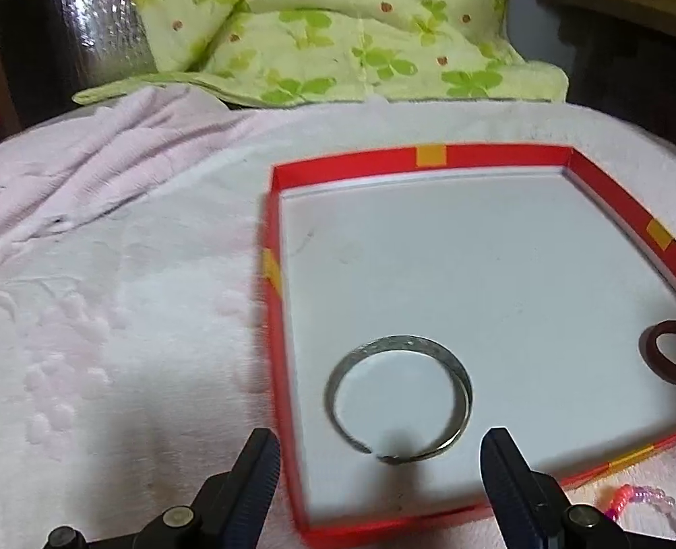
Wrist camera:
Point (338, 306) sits 224mm from the camera.
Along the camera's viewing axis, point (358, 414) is 172mm out.
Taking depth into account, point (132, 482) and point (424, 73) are 658mm apart.
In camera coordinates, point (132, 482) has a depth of 160mm.
